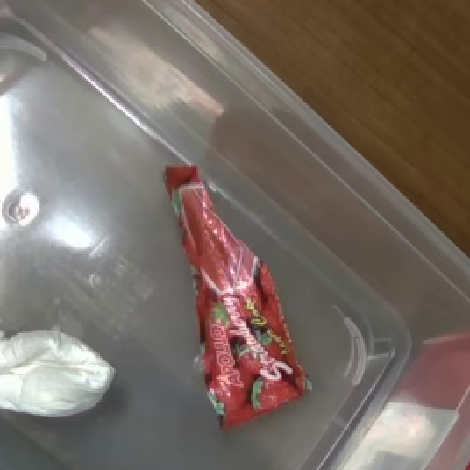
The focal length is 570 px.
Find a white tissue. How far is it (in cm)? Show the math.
Pixel: (48, 372)
Edge pixels: (9, 408), (14, 335)
Size in the image = √((14 - 9)² + (408 - 335)²) = 73 px
Real size ≈ 3.2 cm
Distance from the camera = focal length × real size / size in the image = 570 × 3.2 / 73 = 25.0 cm
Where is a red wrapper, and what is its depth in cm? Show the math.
Pixel: (251, 365)
Edge pixels: (180, 167), (268, 413)
Size in the image = √((268 - 180)² + (413 - 167)²) = 261 px
Real size ≈ 13.5 cm
Distance from the camera = focal length × real size / size in the image = 570 × 13.5 / 261 = 29.5 cm
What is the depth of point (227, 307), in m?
0.293
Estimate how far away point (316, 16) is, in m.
0.366
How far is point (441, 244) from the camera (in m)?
0.243
